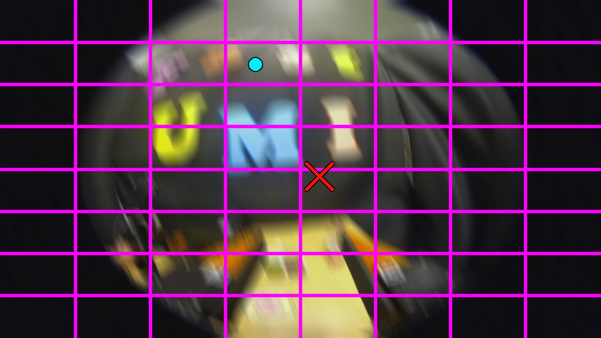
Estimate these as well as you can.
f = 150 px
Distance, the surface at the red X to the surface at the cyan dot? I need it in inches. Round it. Estimated: 28 inches.
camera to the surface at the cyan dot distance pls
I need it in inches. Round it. 21 inches, roughly.
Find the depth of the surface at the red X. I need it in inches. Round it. I'd estimate 27 inches.
